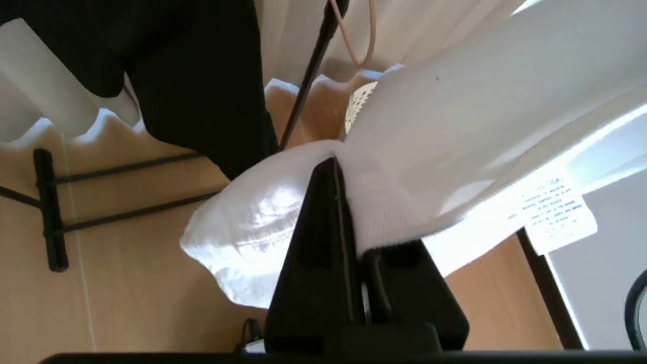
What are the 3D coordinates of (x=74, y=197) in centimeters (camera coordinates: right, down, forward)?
(-82.4, 5.3, 109.3)

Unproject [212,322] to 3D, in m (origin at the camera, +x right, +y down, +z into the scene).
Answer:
(-0.352, 0.456, 1.068)

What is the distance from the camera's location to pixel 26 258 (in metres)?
1.00

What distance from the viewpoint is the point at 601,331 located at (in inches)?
50.02

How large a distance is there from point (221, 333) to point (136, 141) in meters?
0.74

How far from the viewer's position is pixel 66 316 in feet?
3.21

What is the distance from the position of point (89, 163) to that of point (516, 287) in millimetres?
1747

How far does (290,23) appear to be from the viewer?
3.439ft

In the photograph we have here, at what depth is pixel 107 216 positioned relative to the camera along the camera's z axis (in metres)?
1.09

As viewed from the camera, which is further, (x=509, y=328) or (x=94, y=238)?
(x=509, y=328)

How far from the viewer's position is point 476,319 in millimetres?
1330

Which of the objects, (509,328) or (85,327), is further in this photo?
(509,328)

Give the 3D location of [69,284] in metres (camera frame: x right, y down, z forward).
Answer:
(-0.777, 0.317, 1.008)

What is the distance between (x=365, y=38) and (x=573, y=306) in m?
1.36

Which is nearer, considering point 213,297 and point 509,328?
point 213,297

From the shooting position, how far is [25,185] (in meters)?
1.06

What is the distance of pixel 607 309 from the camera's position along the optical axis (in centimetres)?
122.8

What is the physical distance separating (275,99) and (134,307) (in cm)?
90.0

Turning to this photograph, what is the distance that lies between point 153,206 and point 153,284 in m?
0.26

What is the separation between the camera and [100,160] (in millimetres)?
1149

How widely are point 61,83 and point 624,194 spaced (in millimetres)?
1759
